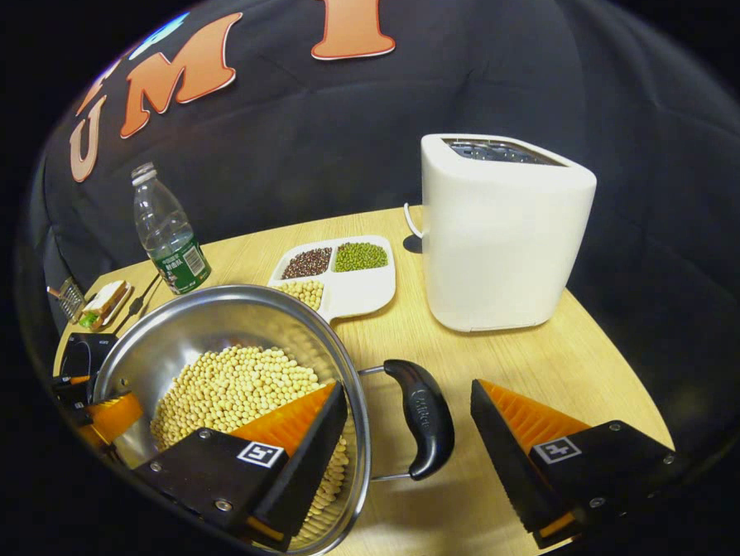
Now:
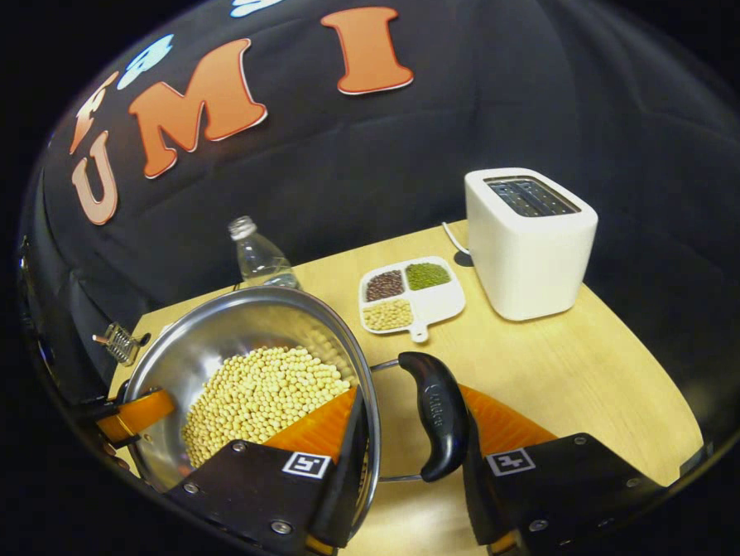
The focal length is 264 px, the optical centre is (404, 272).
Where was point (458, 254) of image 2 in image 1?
[409, 238]
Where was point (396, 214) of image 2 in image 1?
[355, 192]
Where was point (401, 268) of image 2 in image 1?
[334, 245]
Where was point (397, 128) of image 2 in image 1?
[369, 95]
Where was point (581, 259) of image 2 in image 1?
[567, 239]
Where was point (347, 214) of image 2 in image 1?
[300, 187]
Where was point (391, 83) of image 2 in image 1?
[369, 50]
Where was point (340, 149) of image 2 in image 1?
[302, 115]
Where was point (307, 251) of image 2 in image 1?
[252, 224]
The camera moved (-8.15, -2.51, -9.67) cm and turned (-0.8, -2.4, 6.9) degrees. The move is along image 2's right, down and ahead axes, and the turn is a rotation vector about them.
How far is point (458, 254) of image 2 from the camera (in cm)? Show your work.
Match in image 1: (409, 238)
Lens distortion: small
Corrected for the turn = (409, 238) rotated by (0.8, 2.4, -6.9) degrees = (416, 233)
Parallax in x = 416 - 458 = -42 px
Pixels from centre = 416 - 404 = 12 px
Depth = (focal length * move right - pixels from centre * move ahead) / parallax = (264 * (-8.15) - 12 * (-9.67)) / (-42) = (-2151.6 - (-116.04)) / (-42) = -2035.56 / (-42) = 48.5 cm
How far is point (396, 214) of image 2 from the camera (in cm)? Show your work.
Match in image 1: (355, 192)
Lens distortion: too large to triangulate
Estimated depth ≈ 61.6 cm
